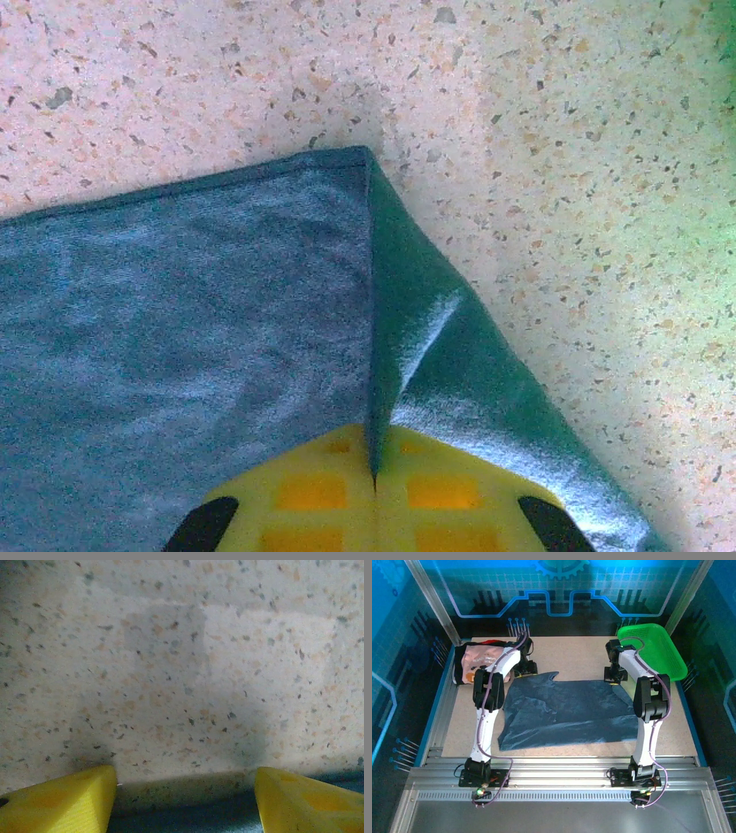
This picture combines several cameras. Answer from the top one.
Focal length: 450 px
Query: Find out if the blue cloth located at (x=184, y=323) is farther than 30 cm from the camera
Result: No.
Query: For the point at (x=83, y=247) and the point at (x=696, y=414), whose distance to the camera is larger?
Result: It's the point at (x=696, y=414).
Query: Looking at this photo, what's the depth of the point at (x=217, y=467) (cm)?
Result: It's about 15.1 cm away.
